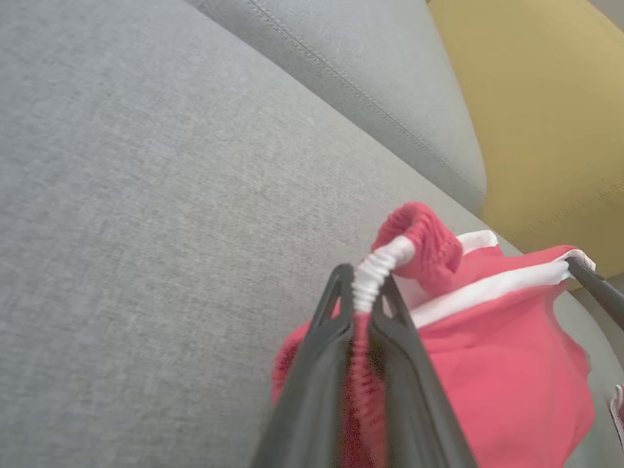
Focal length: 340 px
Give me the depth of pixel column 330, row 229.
19.1 centimeters.
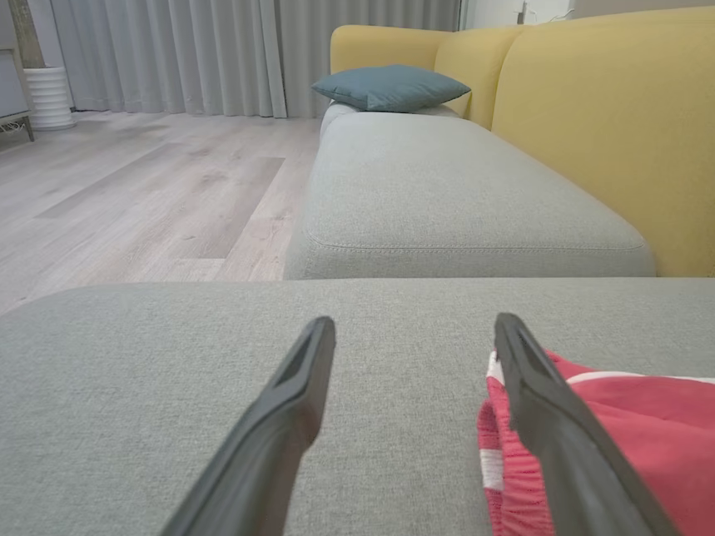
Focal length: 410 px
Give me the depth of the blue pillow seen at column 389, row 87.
154.5 centimeters.
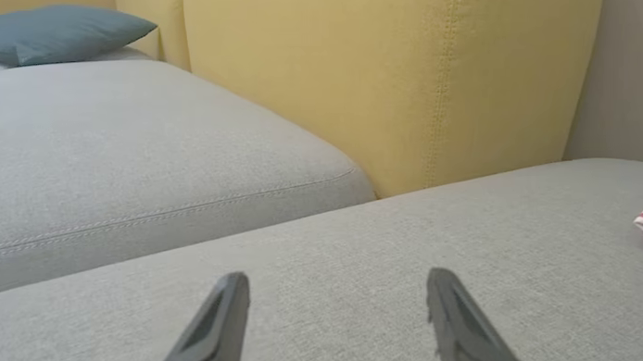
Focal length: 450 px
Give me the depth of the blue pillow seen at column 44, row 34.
137.6 centimeters.
